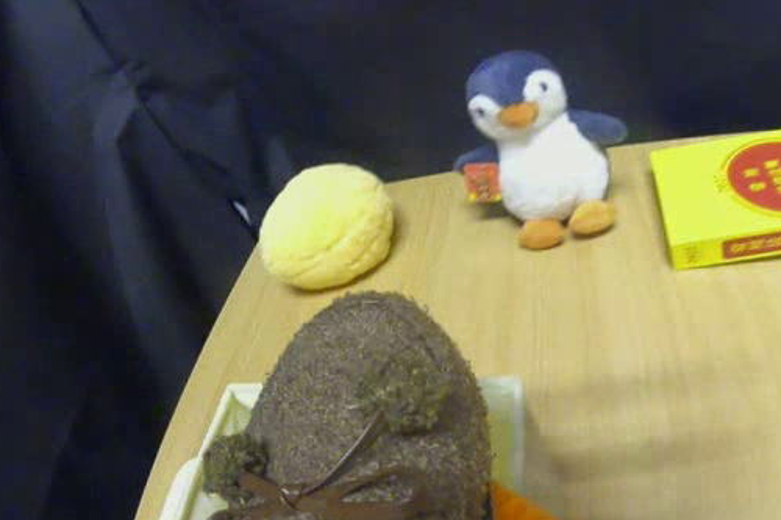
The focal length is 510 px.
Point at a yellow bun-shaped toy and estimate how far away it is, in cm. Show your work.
Pixel: (330, 219)
Opposite edges: (261, 227), (394, 227)
Size in pixels = 394 − 261 = 133 px
Real size ≈ 15.2 cm
Distance from the camera = focal length × real size ÷ size in pixels = 510 × 15.2 ÷ 133 = 58.3 cm
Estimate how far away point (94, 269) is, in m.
0.770
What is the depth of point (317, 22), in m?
0.648
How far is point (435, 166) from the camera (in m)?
0.843
